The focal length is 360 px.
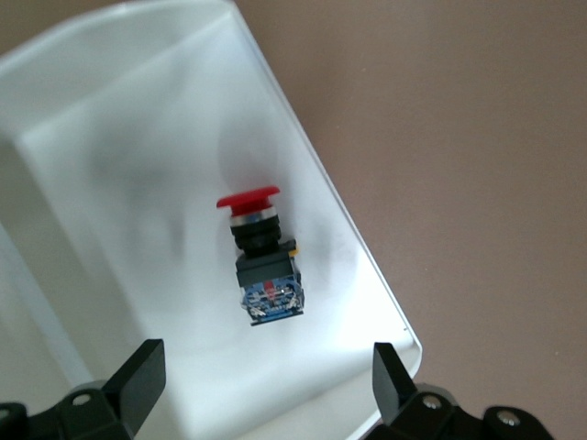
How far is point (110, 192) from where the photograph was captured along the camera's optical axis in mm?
264

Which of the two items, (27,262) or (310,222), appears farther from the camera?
(27,262)

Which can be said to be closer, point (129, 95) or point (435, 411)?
point (435, 411)

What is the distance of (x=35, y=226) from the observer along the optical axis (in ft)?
0.879

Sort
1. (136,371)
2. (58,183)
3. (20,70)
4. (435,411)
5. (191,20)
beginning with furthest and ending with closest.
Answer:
1. (58,183)
2. (191,20)
3. (20,70)
4. (136,371)
5. (435,411)

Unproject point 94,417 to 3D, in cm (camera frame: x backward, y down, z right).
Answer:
(-9.9, 5.5, -5.7)

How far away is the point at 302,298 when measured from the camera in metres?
0.215

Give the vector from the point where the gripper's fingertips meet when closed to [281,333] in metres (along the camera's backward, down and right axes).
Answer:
(-0.101, 0.024, 0.000)

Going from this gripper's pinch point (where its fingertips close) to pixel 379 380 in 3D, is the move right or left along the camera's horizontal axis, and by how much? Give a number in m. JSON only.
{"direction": "right", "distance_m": 0.043}

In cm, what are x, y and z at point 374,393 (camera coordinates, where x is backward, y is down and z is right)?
(-14.4, 7.0, 3.2)

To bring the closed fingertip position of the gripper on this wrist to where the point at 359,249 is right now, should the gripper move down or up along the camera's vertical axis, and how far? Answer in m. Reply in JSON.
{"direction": "up", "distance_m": 0.040}

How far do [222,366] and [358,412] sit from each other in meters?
0.107

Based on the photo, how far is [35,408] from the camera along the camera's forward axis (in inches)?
11.39

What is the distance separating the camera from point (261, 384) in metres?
0.271

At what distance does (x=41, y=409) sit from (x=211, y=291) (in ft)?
0.588

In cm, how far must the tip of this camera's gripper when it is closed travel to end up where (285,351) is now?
11.0

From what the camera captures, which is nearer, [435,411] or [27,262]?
[435,411]

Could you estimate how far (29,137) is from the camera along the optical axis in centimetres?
25.9

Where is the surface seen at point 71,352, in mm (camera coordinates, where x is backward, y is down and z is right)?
(-276, 103, -176)

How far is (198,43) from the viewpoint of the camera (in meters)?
0.249

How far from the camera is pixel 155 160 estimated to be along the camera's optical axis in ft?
0.847

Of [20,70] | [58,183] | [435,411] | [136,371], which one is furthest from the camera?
[58,183]

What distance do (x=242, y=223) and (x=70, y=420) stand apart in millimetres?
130

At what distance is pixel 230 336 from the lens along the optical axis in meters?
0.270

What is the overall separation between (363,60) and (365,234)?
0.552ft

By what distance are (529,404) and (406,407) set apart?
374mm

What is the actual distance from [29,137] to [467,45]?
380 millimetres
